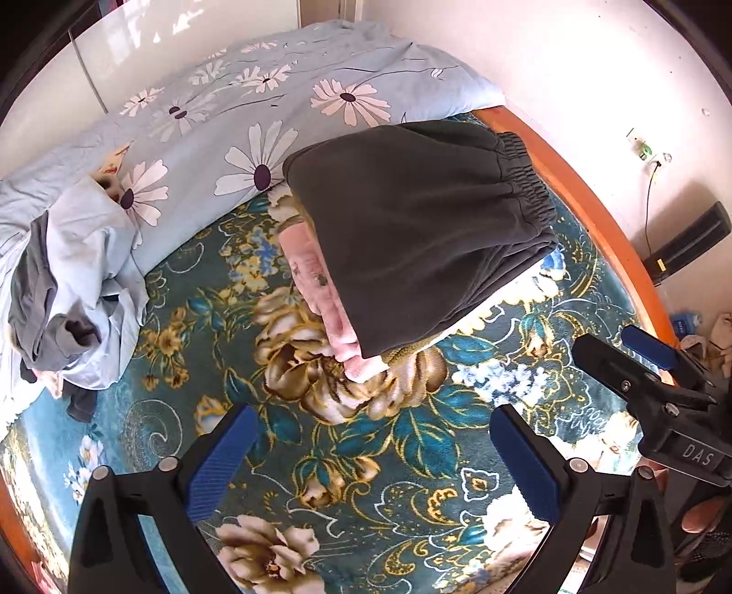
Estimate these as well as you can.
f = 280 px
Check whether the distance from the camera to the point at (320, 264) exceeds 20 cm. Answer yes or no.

yes

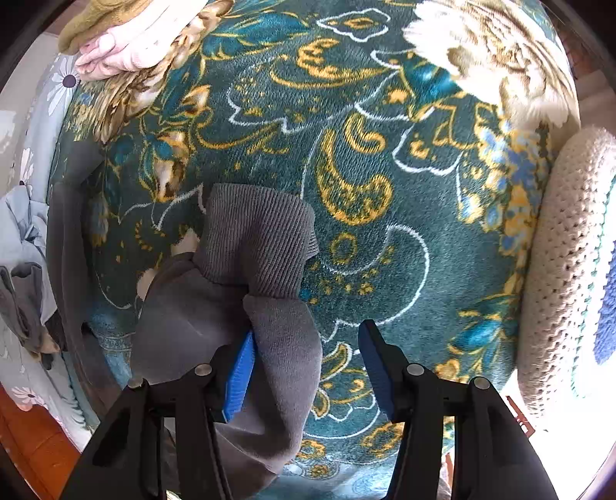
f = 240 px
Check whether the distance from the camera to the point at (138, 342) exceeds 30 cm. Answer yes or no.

no

